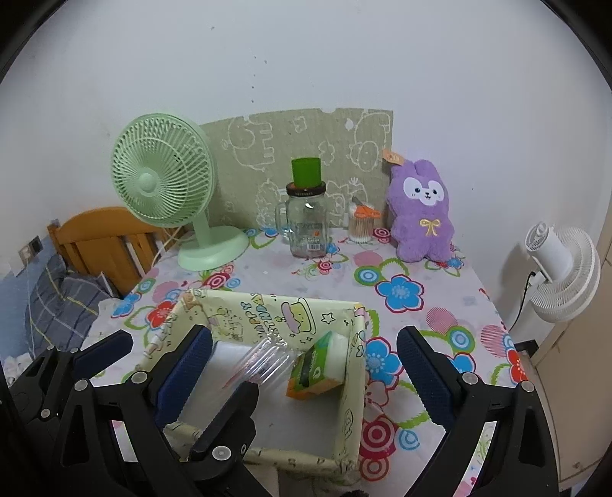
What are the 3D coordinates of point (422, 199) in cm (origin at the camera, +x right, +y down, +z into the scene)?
(22.3, -9.6, 40.7)

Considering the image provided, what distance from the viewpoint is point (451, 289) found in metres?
0.352

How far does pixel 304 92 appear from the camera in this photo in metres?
0.422

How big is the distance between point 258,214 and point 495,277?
765 millimetres

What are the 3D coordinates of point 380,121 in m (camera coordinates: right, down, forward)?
(0.159, -0.274, 0.436)

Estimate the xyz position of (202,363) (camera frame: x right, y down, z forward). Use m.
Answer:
(-0.049, 0.053, 0.094)

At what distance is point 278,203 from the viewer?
1.850 feet

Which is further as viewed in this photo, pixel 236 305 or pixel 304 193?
pixel 304 193

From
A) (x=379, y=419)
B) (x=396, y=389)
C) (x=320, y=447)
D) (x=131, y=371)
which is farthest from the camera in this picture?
(x=131, y=371)

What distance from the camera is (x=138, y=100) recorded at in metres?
0.422

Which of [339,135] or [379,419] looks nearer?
[379,419]

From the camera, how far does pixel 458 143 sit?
0.426 m

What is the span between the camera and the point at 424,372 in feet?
0.255

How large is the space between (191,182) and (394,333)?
1.228 feet

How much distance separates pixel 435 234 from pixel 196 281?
0.468 meters

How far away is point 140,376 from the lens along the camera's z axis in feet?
0.203

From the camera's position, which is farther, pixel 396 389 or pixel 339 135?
pixel 339 135

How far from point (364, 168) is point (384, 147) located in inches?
2.68

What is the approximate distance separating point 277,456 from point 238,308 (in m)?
0.160

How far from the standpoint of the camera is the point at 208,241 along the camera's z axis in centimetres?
49.2

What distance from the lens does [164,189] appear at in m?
0.321

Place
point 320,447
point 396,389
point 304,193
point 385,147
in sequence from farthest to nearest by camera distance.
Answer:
point 385,147
point 304,193
point 396,389
point 320,447

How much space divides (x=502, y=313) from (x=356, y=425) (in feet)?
3.064
